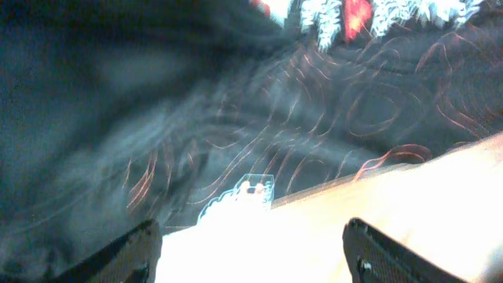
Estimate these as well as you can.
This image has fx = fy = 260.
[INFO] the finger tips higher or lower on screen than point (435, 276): Higher.
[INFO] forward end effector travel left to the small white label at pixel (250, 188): 0.086 m.
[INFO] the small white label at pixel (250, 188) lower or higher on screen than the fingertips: Higher.
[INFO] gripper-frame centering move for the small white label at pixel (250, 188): 0.001 m left, 0.043 m down.
